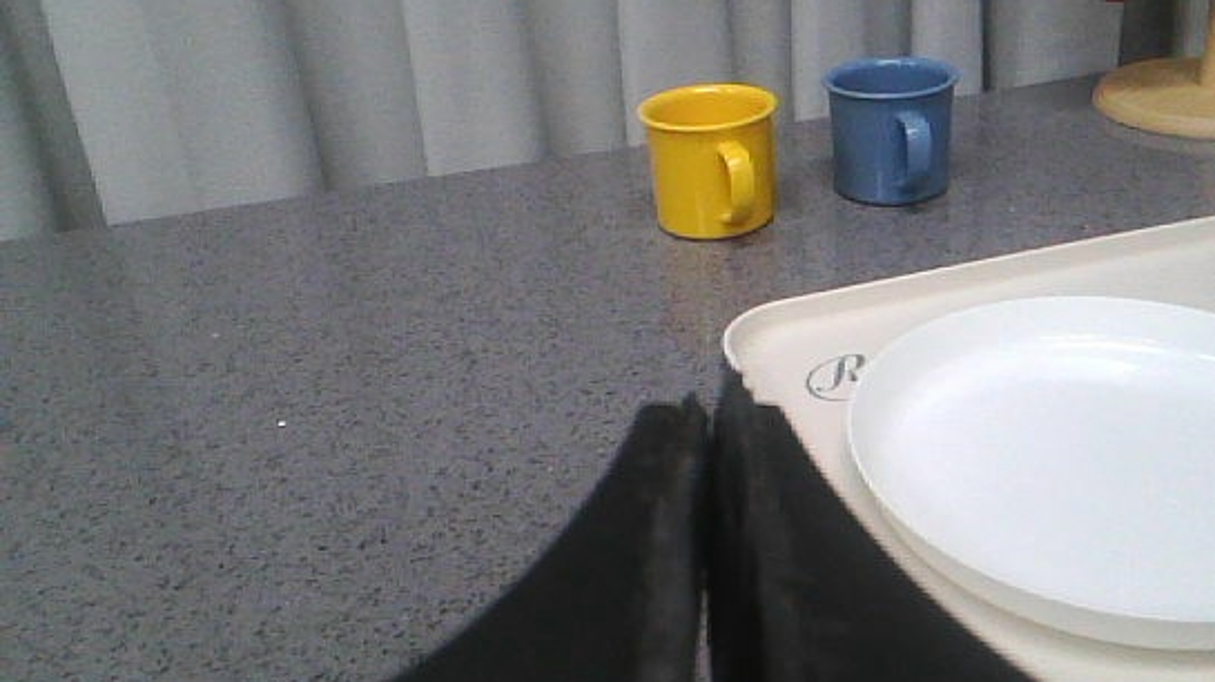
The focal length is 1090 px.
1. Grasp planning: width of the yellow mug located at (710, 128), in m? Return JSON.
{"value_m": 0.068}
